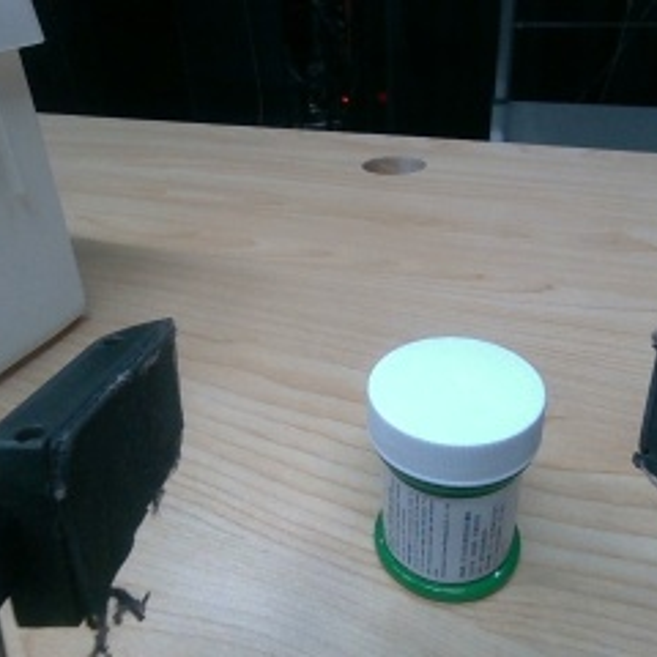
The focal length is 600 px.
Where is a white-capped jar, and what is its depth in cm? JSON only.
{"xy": [455, 390], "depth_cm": 13.5}
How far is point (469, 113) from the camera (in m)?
1.84
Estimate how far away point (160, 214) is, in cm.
39.2
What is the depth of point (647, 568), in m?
0.15
